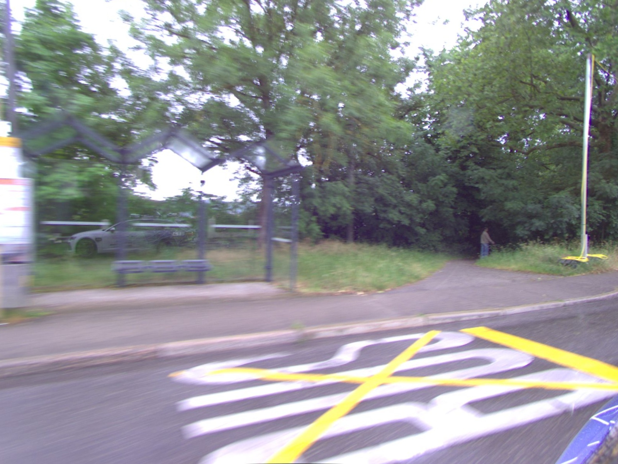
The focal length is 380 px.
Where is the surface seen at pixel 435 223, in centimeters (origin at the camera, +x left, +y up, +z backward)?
(-729, 49, -2247)

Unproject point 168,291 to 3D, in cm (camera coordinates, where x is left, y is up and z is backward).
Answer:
(257, -105, -691)

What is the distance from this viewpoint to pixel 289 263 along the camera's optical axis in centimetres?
905

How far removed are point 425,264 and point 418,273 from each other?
250 cm

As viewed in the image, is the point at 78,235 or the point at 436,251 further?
the point at 436,251

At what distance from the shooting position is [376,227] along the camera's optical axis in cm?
2108

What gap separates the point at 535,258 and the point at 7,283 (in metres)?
13.1

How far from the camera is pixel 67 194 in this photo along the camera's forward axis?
8.30 meters

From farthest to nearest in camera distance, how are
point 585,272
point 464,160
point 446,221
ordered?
1. point 464,160
2. point 446,221
3. point 585,272

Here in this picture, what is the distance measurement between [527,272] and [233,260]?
814cm

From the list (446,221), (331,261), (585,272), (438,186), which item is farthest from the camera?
(446,221)

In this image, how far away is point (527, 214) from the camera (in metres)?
16.2

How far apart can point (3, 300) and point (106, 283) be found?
2.51 m

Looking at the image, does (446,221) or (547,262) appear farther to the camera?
(446,221)

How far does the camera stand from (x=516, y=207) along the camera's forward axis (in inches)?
621

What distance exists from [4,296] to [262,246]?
8289mm

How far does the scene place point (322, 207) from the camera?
13.7 metres

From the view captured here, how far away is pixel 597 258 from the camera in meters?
11.0

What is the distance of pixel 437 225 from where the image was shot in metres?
22.2

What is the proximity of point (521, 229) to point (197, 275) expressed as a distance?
13.4 m

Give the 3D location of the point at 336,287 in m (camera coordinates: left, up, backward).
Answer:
(-0.53, -1.06, -7.66)

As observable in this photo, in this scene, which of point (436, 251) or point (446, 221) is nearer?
point (436, 251)

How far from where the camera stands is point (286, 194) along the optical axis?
19471 mm
